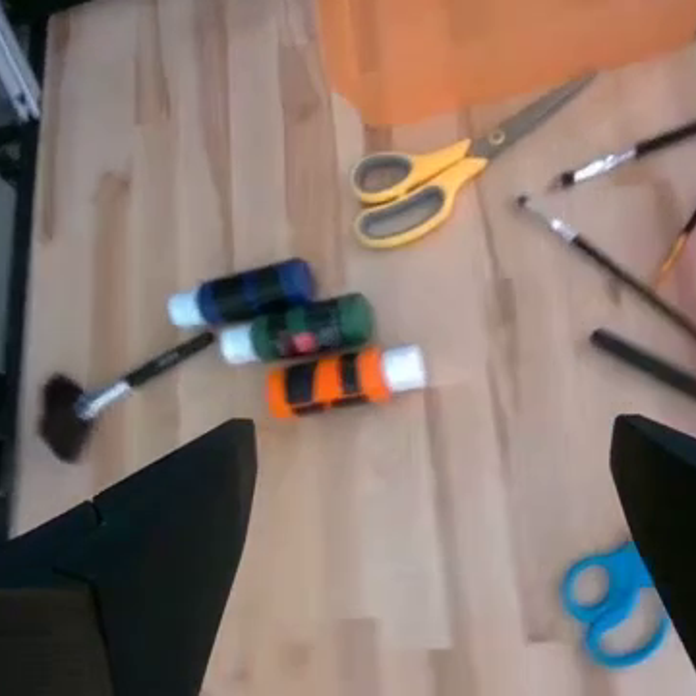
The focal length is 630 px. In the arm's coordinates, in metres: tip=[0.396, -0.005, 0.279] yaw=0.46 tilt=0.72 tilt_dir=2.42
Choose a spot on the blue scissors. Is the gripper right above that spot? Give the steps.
Blue scissors: at (600, 615)
Where the gripper would land: (560, 509)
Offset right in the picture ≈ 0.017 m
Offset up in the picture ≈ -0.058 m
Picture right, in the arm's axes = (cos(yaw), sin(yaw)) = (cos(0.46), sin(0.46)) = (0.896, 0.444)
Picture up, in the arm's axes = (-sin(yaw), cos(yaw)) = (-0.444, 0.896)
Move = offset right × picture right + offset up × picture up = 0.017 × (0.896, 0.444) + (-0.058) × (-0.444, 0.896) = (0.041, -0.044) m
Target = tip + move = (0.396, -0.005) + (0.041, -0.044) = (0.437, -0.049) m
Length of the move = √(0.041² + (-0.044)²) = 0.060 m
Lined up (within 0.02 m)? 0.060 ≥ 0.02, so no
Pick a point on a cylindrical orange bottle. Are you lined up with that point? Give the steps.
Cylindrical orange bottle: at (350, 377)
Where the gripper would land: (560, 509)
Offset right in the picture ≈ -0.118 m
Offset up in the picture ≈ 0.080 m
Picture right, in the arm's axes = (cos(yaw), sin(yaw)) = (cos(0.46), sin(0.46)) = (0.896, 0.444)
Picture up, in the arm's axes = (-sin(yaw), cos(yaw)) = (-0.444, 0.896)
Move = offset right × picture right + offset up × picture up = -0.118 × (0.896, 0.444) + 0.080 × (-0.444, 0.896) = (-0.141, 0.019) m
Target = tip + move = (0.396, -0.005) + (-0.141, 0.019) = (0.255, 0.014) m
Length of the move = √((-0.141)² + 0.019²) = 0.142 m
Lined up (within 0.02 m)? 0.142 ≥ 0.02, so no
